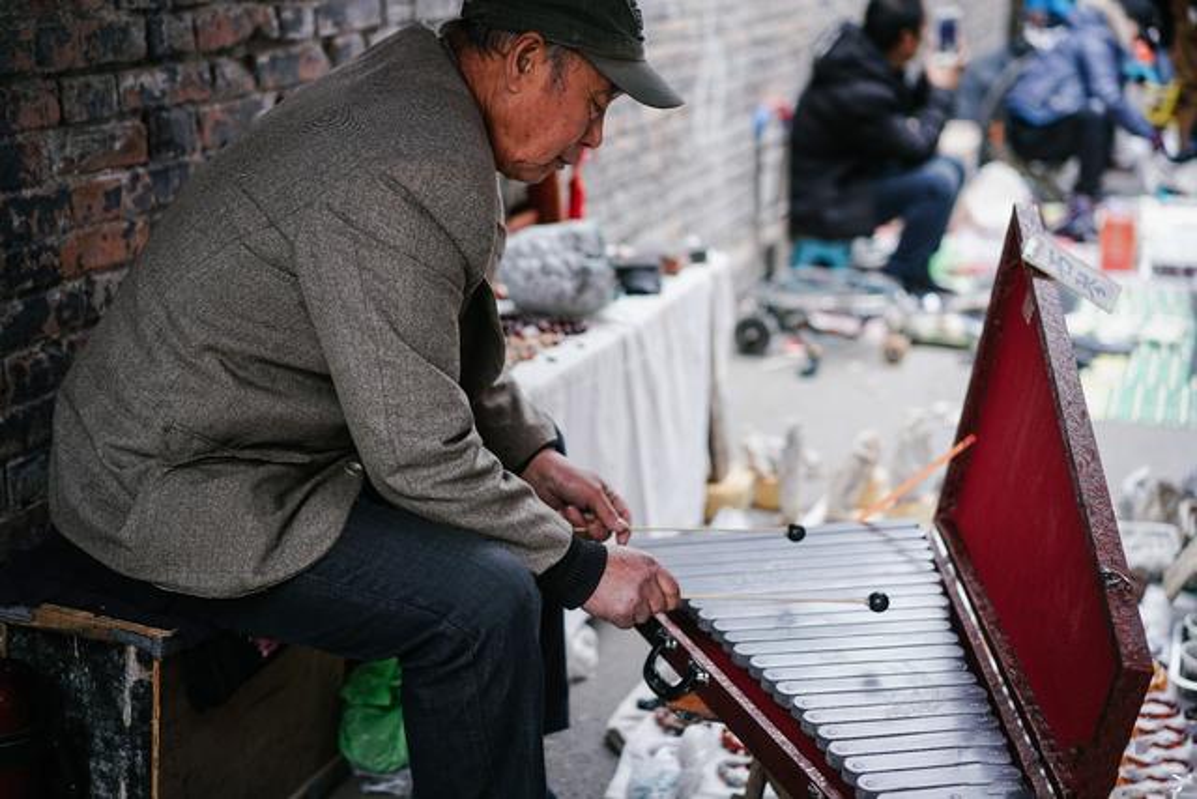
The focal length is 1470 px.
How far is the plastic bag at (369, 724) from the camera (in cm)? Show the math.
Opposite edges: (365, 662), (375, 775)
Actual size ≈ 24.2 cm
Size in the image = sqrt((375 - 365)^2 + (775 - 662)^2) = 113 px
Distance = focal length * actual size / size in the image = 1470 * 24.2 / 113 = 314.8 cm
